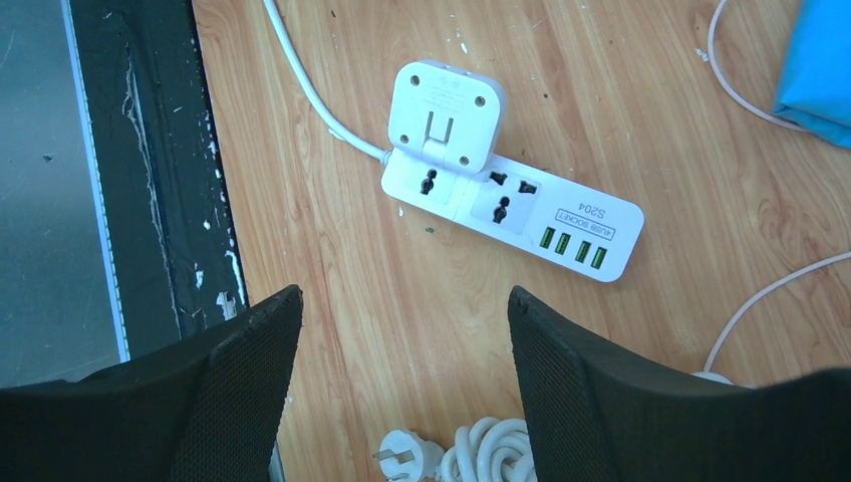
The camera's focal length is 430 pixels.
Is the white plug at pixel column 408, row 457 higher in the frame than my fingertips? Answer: Nope.
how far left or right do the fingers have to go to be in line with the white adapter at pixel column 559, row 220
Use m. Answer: Something like 0.087 meters right.
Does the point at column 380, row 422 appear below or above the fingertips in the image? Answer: In the image, the point at column 380, row 422 is below the fingertips.
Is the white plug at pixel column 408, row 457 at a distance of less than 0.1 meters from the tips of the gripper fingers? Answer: Nope.
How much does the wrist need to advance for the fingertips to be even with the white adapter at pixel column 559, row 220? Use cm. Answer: 9.3 centimeters in the pointing direction.
